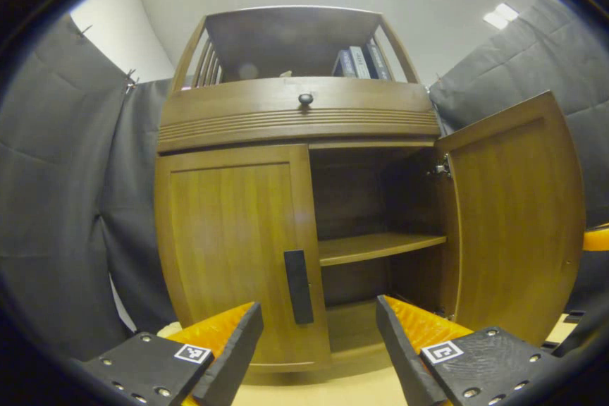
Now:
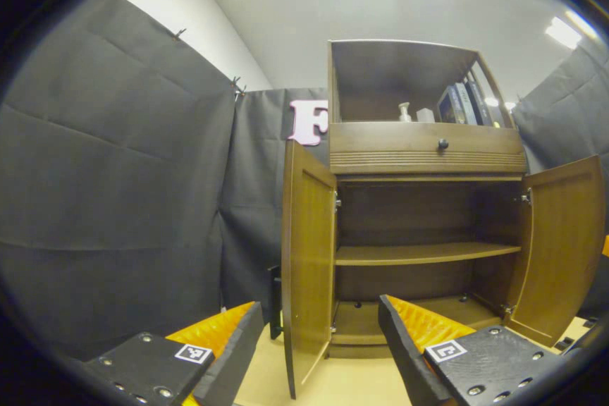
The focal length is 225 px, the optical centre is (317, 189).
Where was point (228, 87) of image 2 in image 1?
[120, 81]
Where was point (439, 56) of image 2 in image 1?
[333, 20]
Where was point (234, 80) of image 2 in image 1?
[128, 73]
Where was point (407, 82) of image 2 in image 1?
[299, 54]
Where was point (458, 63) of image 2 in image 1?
[356, 26]
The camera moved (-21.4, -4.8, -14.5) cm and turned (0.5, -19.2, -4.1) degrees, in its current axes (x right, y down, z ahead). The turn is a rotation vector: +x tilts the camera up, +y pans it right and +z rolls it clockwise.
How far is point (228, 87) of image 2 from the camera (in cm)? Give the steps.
Same point in image 1: (120, 81)
Lens distortion: too large to triangulate
Depth: about 133.4 cm
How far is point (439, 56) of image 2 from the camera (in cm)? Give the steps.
Same point in image 1: (333, 20)
Lens distortion: too large to triangulate
Depth: about 69.7 cm
